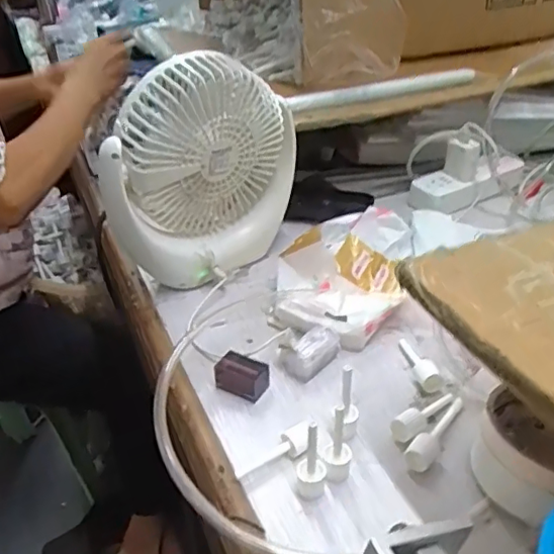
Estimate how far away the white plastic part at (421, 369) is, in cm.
48.1
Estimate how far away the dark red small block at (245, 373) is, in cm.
47.8
